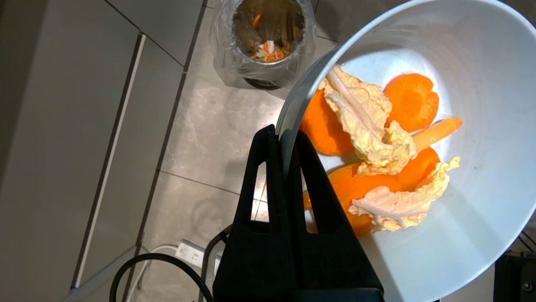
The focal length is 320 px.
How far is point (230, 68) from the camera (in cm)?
83.1
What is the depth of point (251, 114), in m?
1.09
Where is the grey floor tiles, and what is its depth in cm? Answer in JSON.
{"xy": [214, 134], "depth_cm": 109.7}
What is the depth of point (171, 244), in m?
1.12
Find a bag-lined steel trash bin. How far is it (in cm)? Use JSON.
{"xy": [265, 32], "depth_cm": 99.3}
